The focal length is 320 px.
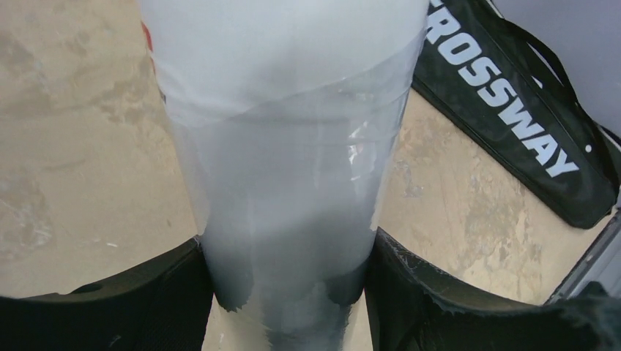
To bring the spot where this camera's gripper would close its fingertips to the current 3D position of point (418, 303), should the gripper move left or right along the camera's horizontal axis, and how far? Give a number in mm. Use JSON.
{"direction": "right", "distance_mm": 36}

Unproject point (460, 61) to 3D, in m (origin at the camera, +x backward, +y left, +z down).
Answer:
(-0.461, -0.214, -0.172)

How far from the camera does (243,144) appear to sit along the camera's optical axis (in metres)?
0.069

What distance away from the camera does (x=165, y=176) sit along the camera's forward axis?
1.082ft

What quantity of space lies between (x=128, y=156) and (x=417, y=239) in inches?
13.91

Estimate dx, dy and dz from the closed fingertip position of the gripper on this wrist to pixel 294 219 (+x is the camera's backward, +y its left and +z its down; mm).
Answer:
(65, -2, -14)

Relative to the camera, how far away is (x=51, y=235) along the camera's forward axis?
28.6 cm

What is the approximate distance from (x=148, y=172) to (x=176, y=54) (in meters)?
0.302

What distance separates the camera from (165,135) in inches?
13.38

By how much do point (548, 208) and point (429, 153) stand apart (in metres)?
0.235

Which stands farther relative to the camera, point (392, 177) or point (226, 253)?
point (392, 177)

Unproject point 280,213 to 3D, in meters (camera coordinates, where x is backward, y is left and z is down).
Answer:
(-0.081, 0.009, 0.009)

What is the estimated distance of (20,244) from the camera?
27.8 centimetres

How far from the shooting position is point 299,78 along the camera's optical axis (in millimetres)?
63

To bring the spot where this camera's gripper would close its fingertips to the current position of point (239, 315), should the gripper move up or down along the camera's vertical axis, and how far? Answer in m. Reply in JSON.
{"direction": "down", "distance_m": 0.025}

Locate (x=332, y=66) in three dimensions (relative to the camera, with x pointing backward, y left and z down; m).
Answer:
(-0.063, -0.004, -0.023)

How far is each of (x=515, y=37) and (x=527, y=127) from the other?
0.509ft

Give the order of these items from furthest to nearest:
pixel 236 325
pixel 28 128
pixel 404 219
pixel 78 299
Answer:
pixel 404 219, pixel 28 128, pixel 236 325, pixel 78 299

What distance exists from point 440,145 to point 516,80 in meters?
0.160

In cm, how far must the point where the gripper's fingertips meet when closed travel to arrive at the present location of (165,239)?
22.4

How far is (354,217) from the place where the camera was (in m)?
0.090

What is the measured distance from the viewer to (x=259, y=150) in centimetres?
7.0

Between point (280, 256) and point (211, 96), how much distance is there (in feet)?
0.158

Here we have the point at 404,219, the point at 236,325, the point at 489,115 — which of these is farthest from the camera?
the point at 489,115

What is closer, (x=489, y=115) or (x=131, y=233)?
(x=131, y=233)

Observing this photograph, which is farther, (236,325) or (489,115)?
(489,115)

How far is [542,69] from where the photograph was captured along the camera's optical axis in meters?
0.506
